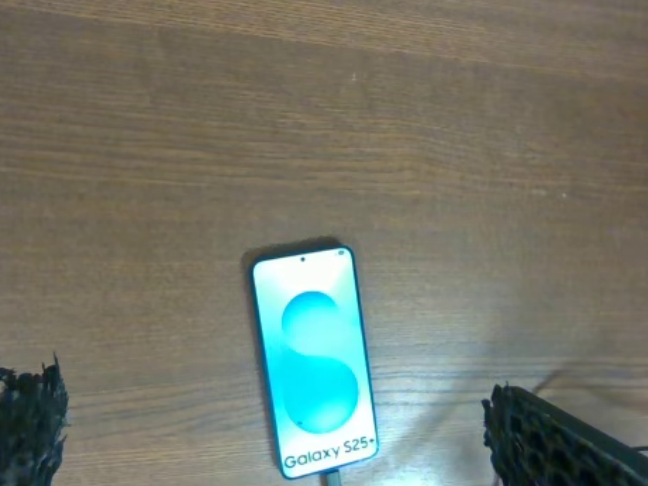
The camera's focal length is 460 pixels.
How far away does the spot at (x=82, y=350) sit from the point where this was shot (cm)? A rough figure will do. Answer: From the lens, the spot at (x=82, y=350) is about 28 centimetres away.
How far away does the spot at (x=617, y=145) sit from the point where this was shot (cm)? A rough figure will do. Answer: From the lens, the spot at (x=617, y=145) is about 42 centimetres away.
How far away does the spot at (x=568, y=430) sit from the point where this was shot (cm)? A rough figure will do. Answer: From the lens, the spot at (x=568, y=430) is about 8 centimetres away.
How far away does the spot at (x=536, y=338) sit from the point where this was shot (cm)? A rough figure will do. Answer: From the lens, the spot at (x=536, y=338) is about 40 centimetres away.
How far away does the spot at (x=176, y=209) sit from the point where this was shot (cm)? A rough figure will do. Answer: From the lens, the spot at (x=176, y=209) is about 30 centimetres away.
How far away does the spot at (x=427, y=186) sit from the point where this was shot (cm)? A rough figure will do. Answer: From the lens, the spot at (x=427, y=186) is about 36 centimetres away.
